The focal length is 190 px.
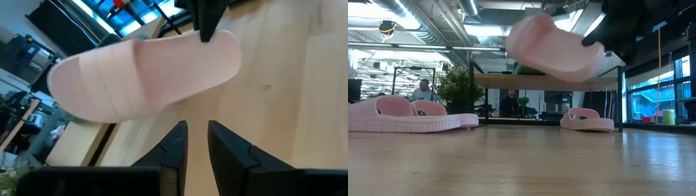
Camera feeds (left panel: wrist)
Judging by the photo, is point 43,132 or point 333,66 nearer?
point 333,66

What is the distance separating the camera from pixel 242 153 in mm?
69

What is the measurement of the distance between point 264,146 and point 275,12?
0.32 m

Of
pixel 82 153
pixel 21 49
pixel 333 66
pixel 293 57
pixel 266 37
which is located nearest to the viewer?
pixel 333 66

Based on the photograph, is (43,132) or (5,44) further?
(5,44)

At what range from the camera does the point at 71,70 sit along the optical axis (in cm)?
32.5

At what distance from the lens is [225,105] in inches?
14.61

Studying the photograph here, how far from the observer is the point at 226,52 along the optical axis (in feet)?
0.83

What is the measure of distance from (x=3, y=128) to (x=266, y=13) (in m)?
3.58

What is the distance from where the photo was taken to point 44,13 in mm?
3725

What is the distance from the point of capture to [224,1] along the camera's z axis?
24.2 cm

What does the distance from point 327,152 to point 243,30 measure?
33.1 cm

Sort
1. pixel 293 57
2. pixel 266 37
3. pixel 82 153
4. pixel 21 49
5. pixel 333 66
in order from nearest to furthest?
pixel 333 66
pixel 293 57
pixel 266 37
pixel 82 153
pixel 21 49

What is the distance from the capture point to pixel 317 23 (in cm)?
33.8

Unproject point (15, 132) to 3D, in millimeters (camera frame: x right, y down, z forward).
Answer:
(-2298, 498, 2746)

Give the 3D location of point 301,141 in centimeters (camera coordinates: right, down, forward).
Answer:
(17.0, 5.8, 25.2)

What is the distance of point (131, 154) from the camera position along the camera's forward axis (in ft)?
1.58

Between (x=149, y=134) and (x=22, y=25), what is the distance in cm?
440.0

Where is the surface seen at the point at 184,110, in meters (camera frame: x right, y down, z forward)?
(0.024, 0.029, 0.443)

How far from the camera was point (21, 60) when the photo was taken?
10.987 feet

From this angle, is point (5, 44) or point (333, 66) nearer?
point (333, 66)

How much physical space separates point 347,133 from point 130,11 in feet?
10.70

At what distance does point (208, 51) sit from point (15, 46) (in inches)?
165.19
